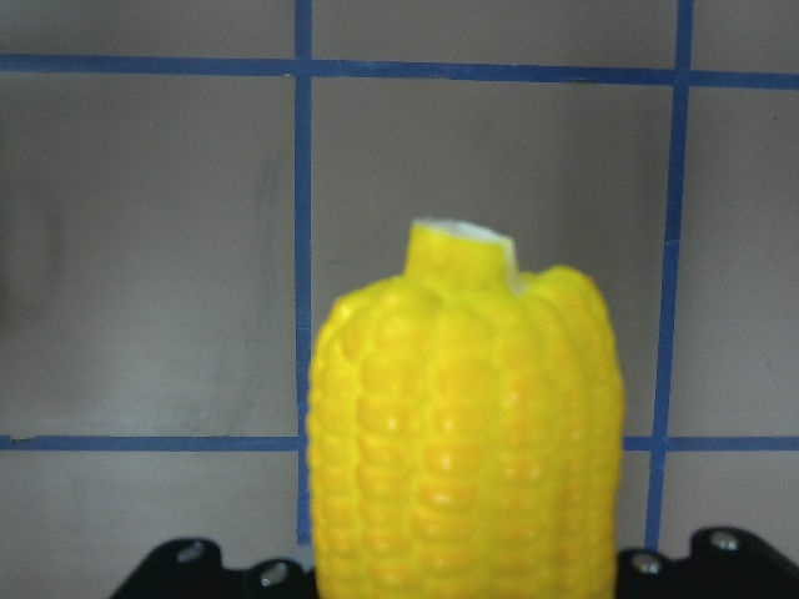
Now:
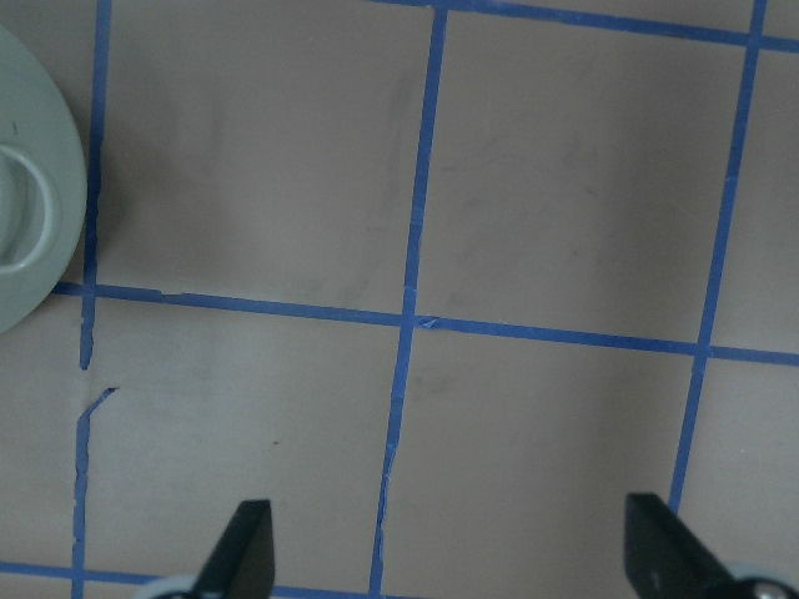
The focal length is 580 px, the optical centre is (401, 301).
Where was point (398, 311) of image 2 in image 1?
[293, 433]
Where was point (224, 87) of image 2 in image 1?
[54, 194]
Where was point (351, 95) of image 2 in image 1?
[207, 188]
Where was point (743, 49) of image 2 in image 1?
[670, 88]
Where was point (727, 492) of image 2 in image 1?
out of view
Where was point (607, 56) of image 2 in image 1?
[508, 113]
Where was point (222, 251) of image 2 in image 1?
[76, 384]
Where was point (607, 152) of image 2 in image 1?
[521, 225]
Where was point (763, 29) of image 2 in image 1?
[691, 63]
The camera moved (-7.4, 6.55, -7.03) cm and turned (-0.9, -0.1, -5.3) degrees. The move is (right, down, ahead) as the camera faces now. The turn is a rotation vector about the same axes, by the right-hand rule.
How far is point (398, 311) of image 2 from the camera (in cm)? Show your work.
In image 1: (293, 433)
Lens distortion: small
Corrected for the turn = (293, 433) rotated by (0.9, 0.1, 5.3) degrees = (283, 413)
Shift in x = 283 - 398 = -115 px
Pixels from centre = 283 - 401 = -118 px
Depth = (focal length × move right - pixels from centre × move ahead) / shift = (580 × (-7.4) - (-118) × (-7.03)) / (-115) = (-4292 - 829.54) / (-115) = -5121.54 / (-115) = 44.5 cm
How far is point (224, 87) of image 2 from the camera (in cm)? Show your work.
In image 1: (54, 194)
Lens distortion: small
Corrected for the turn = (54, 194) rotated by (0.9, 0.1, 5.3) degrees = (66, 153)
Shift in x = 66 - 224 = -158 px
Pixels from centre = 66 - 401 = -335 px
Depth = (focal length × move right - pixels from centre × move ahead) / shift = (580 × (-7.4) - (-335) × (-7.03)) / (-158) = (-4292 - 2355.05) / (-158) = -6647.05 / (-158) = 42.1 cm
